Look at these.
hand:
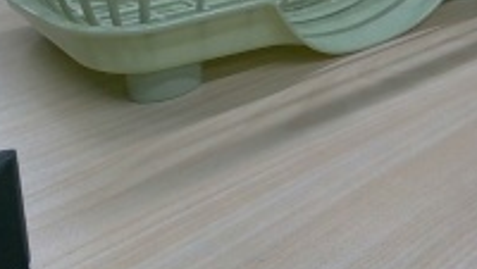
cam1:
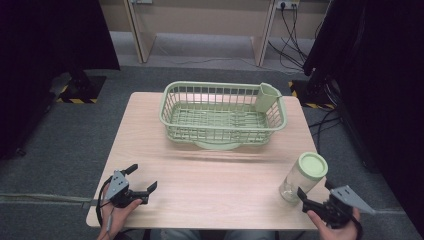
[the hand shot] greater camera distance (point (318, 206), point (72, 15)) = point (72, 15)
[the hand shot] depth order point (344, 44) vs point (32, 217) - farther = point (344, 44)
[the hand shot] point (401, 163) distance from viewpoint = 240 millimeters
